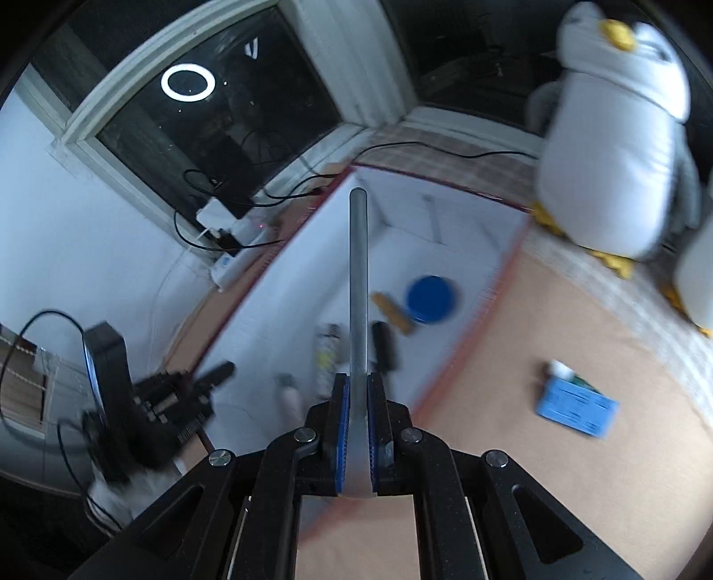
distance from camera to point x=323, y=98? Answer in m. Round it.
0.41 m
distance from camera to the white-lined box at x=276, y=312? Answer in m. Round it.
0.29 m
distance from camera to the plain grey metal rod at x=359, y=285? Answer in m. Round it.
0.13 m
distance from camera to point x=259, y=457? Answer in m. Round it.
0.07 m
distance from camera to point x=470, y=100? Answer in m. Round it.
0.33 m
